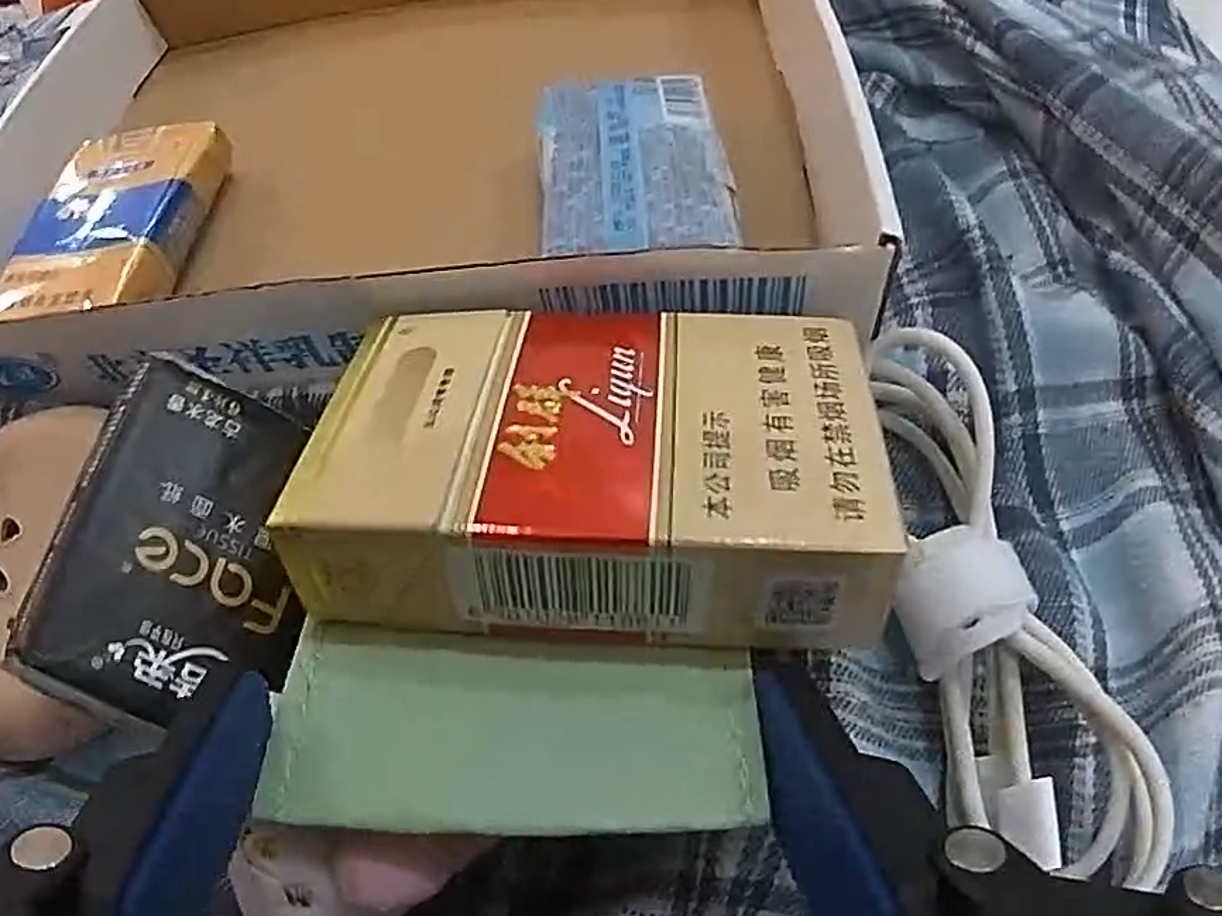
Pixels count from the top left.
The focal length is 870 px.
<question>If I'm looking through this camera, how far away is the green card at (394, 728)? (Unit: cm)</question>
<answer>11.7 cm.</answer>
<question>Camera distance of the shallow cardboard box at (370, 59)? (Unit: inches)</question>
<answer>10.6 in.</answer>
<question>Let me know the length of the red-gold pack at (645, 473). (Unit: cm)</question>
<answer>8.5 cm.</answer>
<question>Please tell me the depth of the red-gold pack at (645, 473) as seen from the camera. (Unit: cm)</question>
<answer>11.8 cm.</answer>
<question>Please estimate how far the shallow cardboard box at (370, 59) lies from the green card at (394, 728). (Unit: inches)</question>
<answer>9.1 in.</answer>
